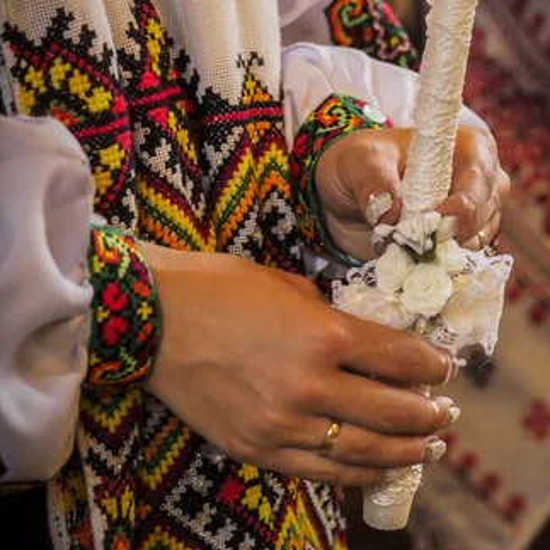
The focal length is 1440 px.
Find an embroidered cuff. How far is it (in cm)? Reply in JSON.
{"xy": [312, 152], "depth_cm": 72.5}
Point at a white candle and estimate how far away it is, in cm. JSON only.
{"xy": [440, 111], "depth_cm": 57.5}
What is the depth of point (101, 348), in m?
0.626
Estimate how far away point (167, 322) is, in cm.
64.3
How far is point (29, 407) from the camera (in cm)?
59.9
